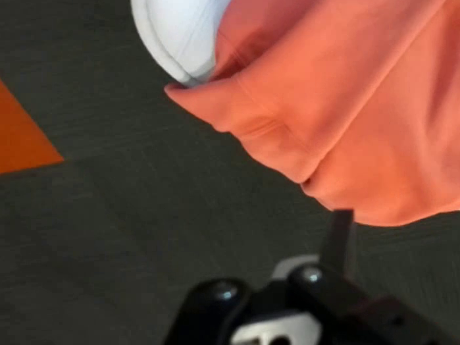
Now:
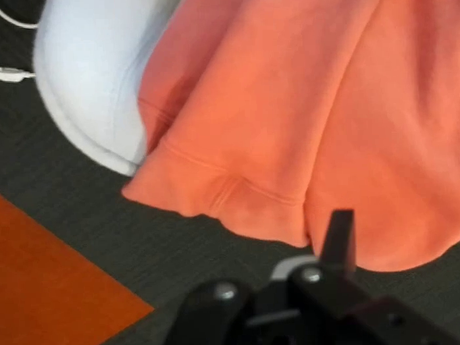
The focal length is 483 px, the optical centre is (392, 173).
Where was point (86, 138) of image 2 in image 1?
[157, 41]
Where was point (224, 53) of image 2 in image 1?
[304, 26]
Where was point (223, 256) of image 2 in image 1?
[153, 136]
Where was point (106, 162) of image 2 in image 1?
[165, 65]
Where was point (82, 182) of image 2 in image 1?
[29, 14]
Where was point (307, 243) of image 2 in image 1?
[306, 184]
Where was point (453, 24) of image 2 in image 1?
out of view
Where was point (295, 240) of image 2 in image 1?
[297, 178]
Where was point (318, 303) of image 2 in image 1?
on the gripper
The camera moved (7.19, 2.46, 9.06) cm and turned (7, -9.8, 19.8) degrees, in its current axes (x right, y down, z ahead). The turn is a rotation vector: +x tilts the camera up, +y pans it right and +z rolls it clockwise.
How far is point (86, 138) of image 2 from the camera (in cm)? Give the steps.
Same point in image 1: (157, 41)
Lens distortion: small
With the camera's turn undone = (157, 41) rotated by (-7, 9.8, -19.8) degrees = (236, 174)
Disparity in x = 236 - 86 = 150 px
Pixels from centre = 236 - 392 = -156 px
Depth = (focal length * move right - pixels from centre * move ahead) / disparity = (483 * 7.19 - (-156) * 9.06) / 150 = (3472.77 - (-1413.36)) / 150 = 4886.13 / 150 = 32.6 cm
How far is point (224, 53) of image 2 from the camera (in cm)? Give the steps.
Same point in image 1: (304, 26)
Lens distortion: small
With the camera's turn undone = (304, 26) rotated by (-7, 9.8, -19.8) degrees = (355, 113)
Disparity in x = 355 - 224 = 131 px
Pixels from centre = 355 - 392 = -37 px
Depth = (focal length * move right - pixels from centre * move ahead) / disparity = (483 * 7.19 - (-37) * 9.06) / 131 = (3472.77 - (-335.22)) / 131 = 3807.99 / 131 = 29.1 cm
